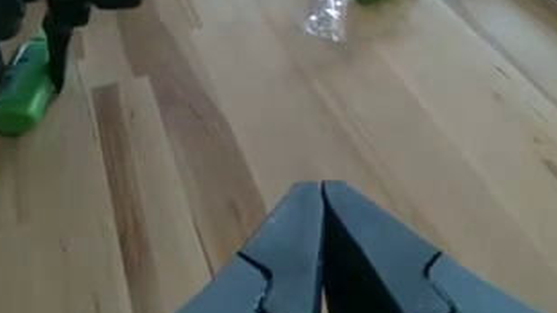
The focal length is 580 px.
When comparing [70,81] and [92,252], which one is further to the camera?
[70,81]

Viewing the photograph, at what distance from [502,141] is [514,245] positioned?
8.5 centimetres

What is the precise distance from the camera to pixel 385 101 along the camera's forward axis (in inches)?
16.63

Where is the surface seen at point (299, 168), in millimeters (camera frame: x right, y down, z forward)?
(13, 7, 380)

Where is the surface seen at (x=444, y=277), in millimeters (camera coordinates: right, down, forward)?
(19, 14, 70)

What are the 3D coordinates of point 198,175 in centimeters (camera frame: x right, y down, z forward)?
(-5.1, 1.1, 37.6)

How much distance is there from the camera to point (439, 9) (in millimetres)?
503

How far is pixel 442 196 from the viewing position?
362mm

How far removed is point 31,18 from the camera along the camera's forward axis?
0.51 meters

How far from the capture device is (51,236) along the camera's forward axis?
34.4cm

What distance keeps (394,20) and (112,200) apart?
0.920 feet

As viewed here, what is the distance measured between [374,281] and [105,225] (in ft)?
0.99

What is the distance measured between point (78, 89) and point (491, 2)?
14.21 inches

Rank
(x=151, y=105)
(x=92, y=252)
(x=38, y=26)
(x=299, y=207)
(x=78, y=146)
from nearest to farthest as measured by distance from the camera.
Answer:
1. (x=299, y=207)
2. (x=92, y=252)
3. (x=78, y=146)
4. (x=151, y=105)
5. (x=38, y=26)

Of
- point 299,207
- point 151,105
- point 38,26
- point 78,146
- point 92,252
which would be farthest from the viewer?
point 38,26

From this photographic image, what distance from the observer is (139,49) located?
0.47 meters

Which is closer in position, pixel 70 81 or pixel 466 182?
pixel 466 182

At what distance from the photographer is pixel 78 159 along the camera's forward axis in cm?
38.7

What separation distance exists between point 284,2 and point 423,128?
0.19m

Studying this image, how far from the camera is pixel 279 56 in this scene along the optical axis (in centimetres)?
46.0

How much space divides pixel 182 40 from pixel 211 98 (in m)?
0.08

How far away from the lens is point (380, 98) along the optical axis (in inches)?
16.69

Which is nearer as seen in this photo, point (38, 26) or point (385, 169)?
point (385, 169)
